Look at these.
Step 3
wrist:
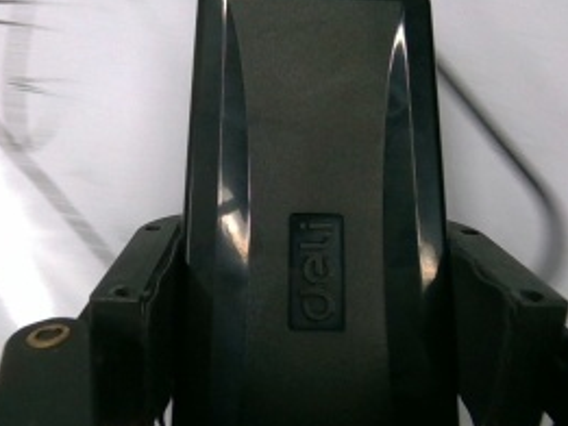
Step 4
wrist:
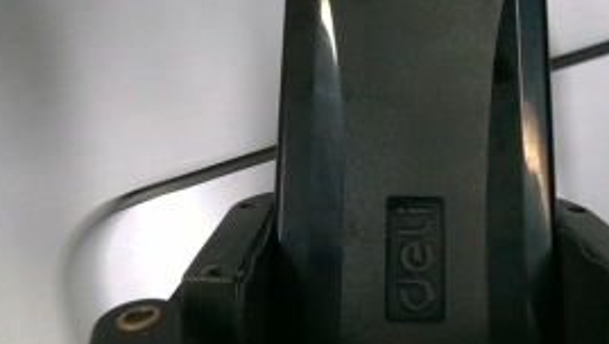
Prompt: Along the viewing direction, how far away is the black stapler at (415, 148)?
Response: 0.078 m

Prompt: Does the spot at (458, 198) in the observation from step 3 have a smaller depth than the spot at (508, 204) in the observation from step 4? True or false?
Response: false

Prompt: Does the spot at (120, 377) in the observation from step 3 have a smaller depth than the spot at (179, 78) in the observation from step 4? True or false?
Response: true

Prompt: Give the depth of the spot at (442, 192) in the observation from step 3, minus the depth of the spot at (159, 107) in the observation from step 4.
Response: -0.046 m

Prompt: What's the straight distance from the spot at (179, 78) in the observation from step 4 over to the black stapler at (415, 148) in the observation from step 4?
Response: 0.072 m

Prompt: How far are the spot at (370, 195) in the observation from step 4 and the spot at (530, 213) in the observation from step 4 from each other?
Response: 0.025 m

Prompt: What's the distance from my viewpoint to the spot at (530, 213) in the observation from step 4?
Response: 0.073 m

